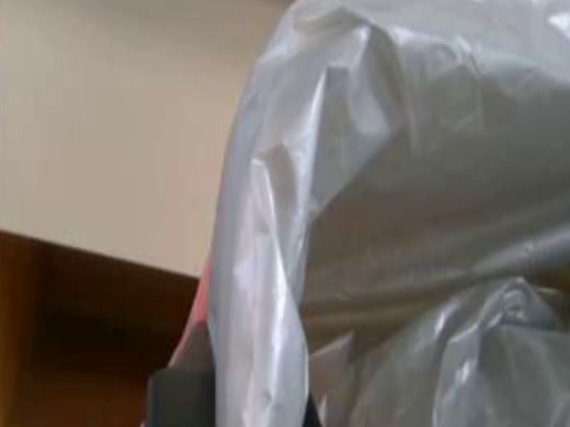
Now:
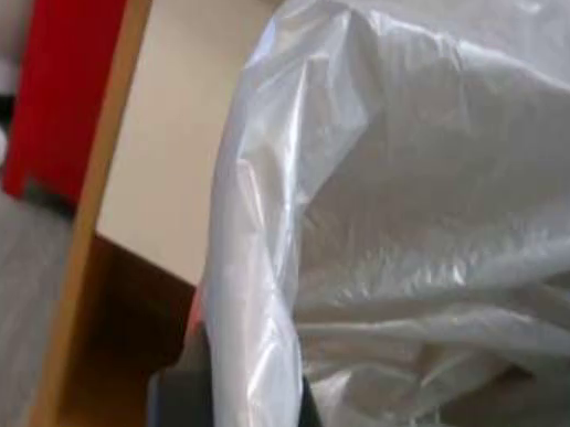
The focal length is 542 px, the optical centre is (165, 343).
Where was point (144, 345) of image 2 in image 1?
[89, 349]
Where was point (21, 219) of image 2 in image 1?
out of view
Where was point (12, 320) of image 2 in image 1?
out of view
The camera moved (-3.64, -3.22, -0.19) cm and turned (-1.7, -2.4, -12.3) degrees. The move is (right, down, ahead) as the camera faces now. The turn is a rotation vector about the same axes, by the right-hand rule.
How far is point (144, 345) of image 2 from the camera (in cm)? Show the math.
Same point in image 1: (89, 349)
Lens distortion: small
Without the rotation = (89, 349) rotated by (1.7, 2.4, 12.3) degrees = (114, 319)
Disparity in x = 114 - 144 = -30 px
Pixels from centre = 114 - 165 = -51 px
Depth = (focal length · move right - pixels from centre · move ahead) / disparity = (542 · (-3.64) - (-51) · (-0.19)) / (-30) = (-1972.88 - 9.69) / (-30) = -1982.57 / (-30) = 66.1 cm
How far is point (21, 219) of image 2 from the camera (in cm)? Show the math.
Same point in image 1: out of view, so can't triangulate
Depth by eye ≈ 85.0 cm
